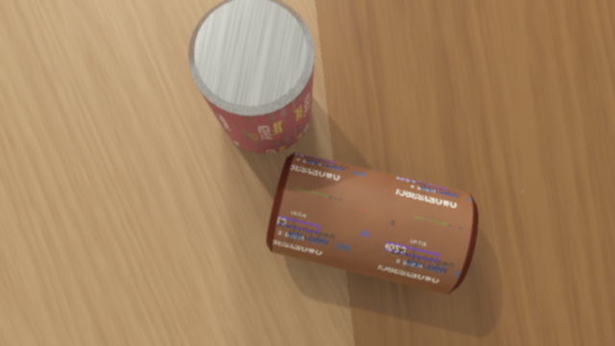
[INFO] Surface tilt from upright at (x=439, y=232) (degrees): 88°
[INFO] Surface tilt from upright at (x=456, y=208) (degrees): 56°
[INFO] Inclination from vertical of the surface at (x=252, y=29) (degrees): 90°
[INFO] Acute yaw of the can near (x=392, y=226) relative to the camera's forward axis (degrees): 79°
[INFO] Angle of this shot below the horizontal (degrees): 82°
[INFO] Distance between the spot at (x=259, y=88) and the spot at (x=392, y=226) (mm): 113 mm
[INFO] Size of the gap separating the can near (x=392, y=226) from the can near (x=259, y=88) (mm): 10 mm
